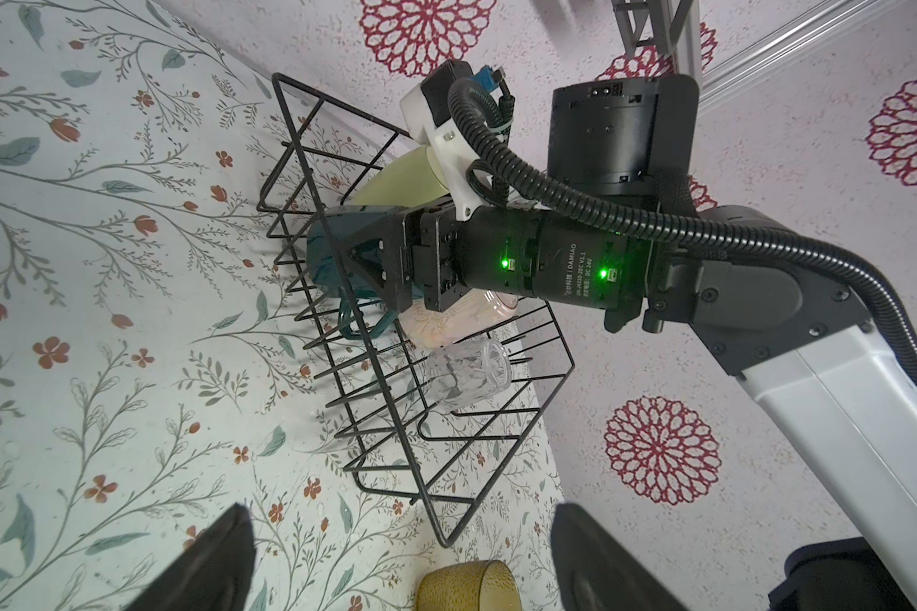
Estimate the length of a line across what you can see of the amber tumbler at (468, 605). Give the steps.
Physical size ~ 9.6 cm
Opposite edges: (416, 605), (521, 605)
Size in pixels = 521 - 416 = 105 px
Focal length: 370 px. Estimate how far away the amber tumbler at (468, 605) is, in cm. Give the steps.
Depth = focal length * physical size / size in pixels = 370 * 9.6 / 105 = 33.8 cm
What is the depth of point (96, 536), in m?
0.208
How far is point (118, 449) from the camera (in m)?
0.228
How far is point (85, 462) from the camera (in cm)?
21.5
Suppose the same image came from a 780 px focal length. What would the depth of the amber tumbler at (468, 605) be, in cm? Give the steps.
Depth = focal length * physical size / size in pixels = 780 * 9.6 / 105 = 71.3 cm
